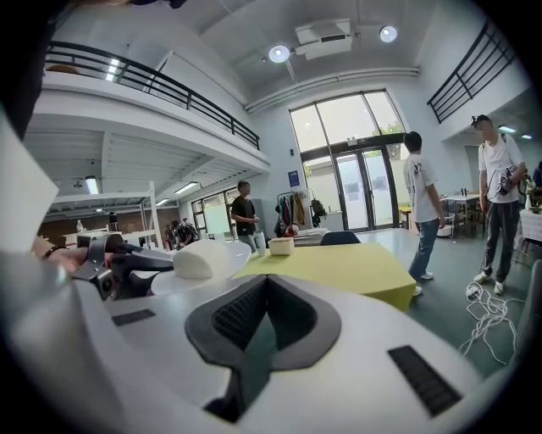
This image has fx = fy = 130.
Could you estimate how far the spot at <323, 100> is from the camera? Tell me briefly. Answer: I'd say 3.24 meters.
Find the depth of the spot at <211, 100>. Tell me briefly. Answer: Looks like 2.38 meters.
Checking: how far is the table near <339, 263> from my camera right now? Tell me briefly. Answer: The camera is 0.75 meters from the table near <339, 263>.
